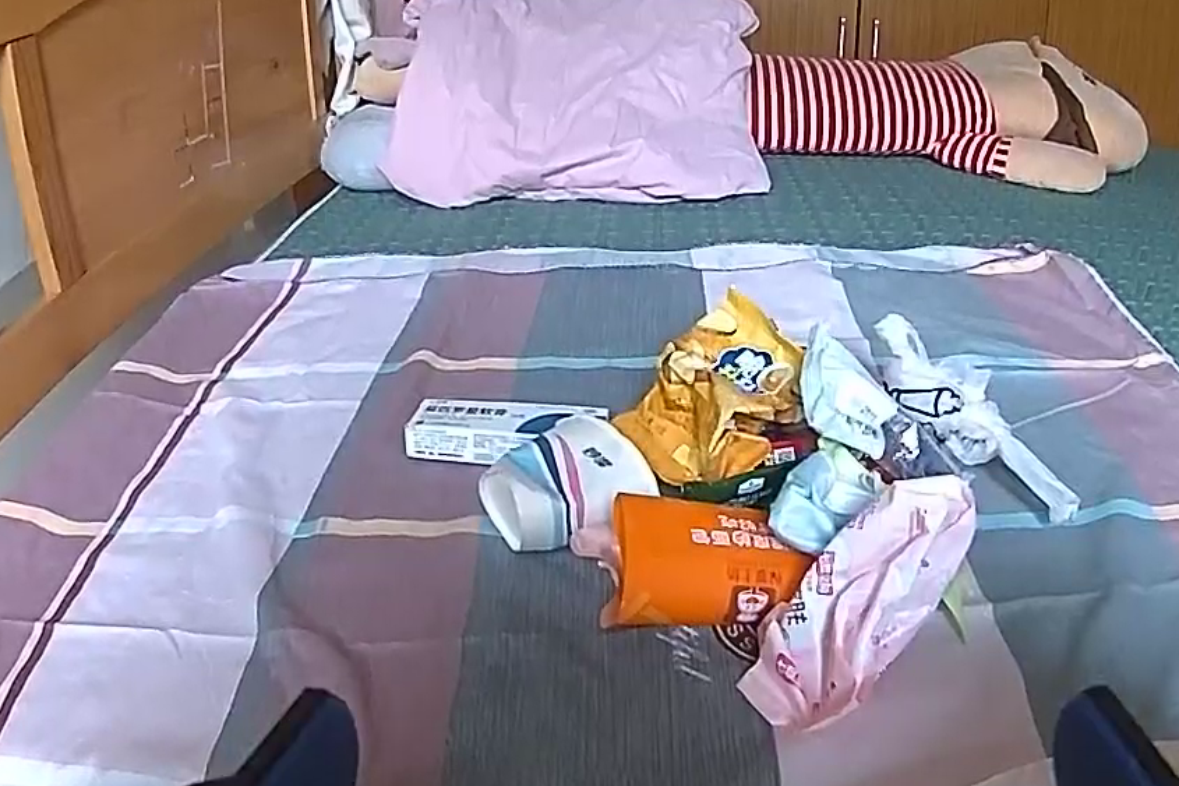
1. Does the pink plastic bag near x=872, y=589 span less than 3 centimetres in width?
A: Yes
B: No
B: No
2. From the camera's view, to reach the yellow snack bag near x=724, y=387, which way must the white box near x=445, y=425 travel horizontally?
A: left
B: right
B: right
3. Which direction on screen, down or up, brings the white box near x=445, y=425 to the pink plastic bag near x=872, y=589?
A: up
B: down
B: down
4. the move from the yellow snack bag near x=724, y=387 to the pink plastic bag near x=872, y=589 in camera left/right, up/down, forward/back?
A: 7 centimetres to the right, then 10 centimetres down, then 11 centimetres back
B: 7 centimetres to the left, then 10 centimetres up, then 11 centimetres back
C: 7 centimetres to the left, then 10 centimetres down, then 11 centimetres back
D: 7 centimetres to the right, then 10 centimetres up, then 11 centimetres back
A: 7 centimetres to the right, then 10 centimetres down, then 11 centimetres back
5. Can you confirm whether the yellow snack bag near x=724, y=387 is wider than 21 centimetres?
A: Yes
B: No
B: No
